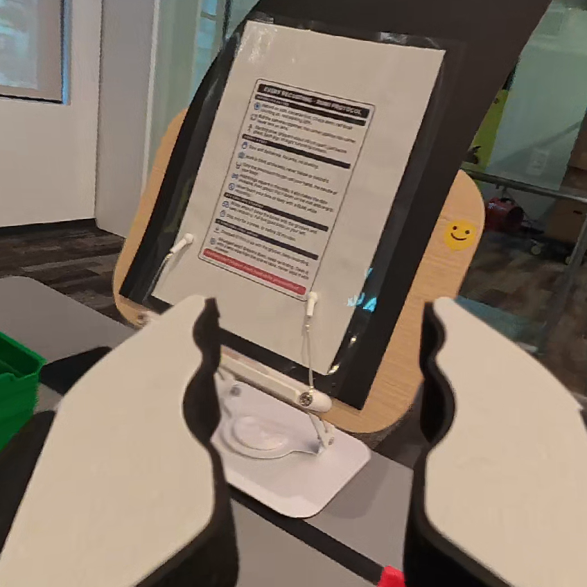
Which has more distance from the camera: the document stand at (310, 184) or the spot at (147, 9)?
1. the spot at (147, 9)
2. the document stand at (310, 184)
-> 1.
how about the spot at (495, 387), is it farther than 0.06 metres from the camera
1. Yes
2. No
-> 1.
What's the distance from my viewpoint to the spot at (150, 237)?
1. 0.585 metres
2. 0.173 metres
3. 1.075 metres
4. 0.318 metres
-> 1.
Estimate depth: the spot at (53, 42).
1. 6.426 metres
2. 1.745 metres
3. 0.909 metres
4. 3.349 metres
-> 4.
What's the camera depth reading for the spot at (505, 304)?
1. 3.916 metres
2. 6.844 metres
-> 1.
Tell me whether the spot at (374, 389) is closer to the camera than the spot at (34, 364).
1. No
2. Yes
-> 2.
The spot at (53, 42) and the document stand at (310, 184): distance?
1. 1.985 metres
2. 3.401 metres
-> 2.
Find the real distance, not the image one, between the spot at (495, 387) and the spot at (147, 9).
1. 3.661 metres
2. 1.677 metres
3. 0.352 metres
4. 0.768 metres
-> 1.
